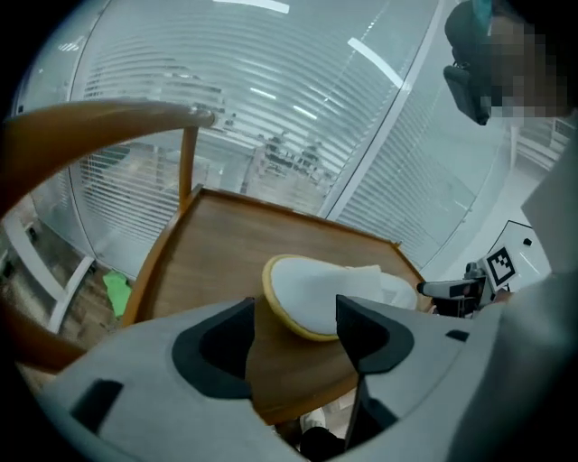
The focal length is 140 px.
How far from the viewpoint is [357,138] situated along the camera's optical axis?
322 mm

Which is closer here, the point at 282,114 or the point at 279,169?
the point at 282,114

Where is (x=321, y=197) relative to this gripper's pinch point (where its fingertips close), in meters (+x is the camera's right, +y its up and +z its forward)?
(0.086, 0.159, 0.309)

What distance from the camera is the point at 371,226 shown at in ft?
1.728

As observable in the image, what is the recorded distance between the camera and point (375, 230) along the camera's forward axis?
0.547m

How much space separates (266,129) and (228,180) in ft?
0.548

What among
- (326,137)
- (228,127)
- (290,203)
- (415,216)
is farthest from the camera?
(415,216)

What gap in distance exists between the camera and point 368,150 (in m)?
0.331

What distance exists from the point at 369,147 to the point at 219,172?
1.405ft

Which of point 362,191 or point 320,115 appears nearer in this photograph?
point 320,115

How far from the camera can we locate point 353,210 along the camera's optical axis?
46.4 cm

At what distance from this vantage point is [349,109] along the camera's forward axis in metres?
0.273

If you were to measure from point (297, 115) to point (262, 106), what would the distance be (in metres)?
0.087

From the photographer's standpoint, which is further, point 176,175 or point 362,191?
point 362,191

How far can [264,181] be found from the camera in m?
0.365

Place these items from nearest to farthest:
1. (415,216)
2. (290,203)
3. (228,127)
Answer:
(228,127)
(290,203)
(415,216)

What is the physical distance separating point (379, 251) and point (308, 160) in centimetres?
33.1

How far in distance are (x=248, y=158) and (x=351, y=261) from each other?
344mm

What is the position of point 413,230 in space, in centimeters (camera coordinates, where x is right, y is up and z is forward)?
(64.9, -0.1, 59.2)

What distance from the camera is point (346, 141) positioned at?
0.326m

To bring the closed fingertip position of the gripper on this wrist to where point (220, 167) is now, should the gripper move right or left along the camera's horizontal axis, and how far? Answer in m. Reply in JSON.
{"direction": "left", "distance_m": 0.197}

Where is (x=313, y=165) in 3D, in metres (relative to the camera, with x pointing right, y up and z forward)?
(0.061, 0.182, 0.358)

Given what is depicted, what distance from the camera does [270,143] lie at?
308mm

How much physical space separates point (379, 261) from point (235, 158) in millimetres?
458

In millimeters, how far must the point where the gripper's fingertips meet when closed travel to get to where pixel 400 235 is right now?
732

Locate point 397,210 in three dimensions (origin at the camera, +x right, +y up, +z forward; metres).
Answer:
(0.453, 0.085, 0.498)
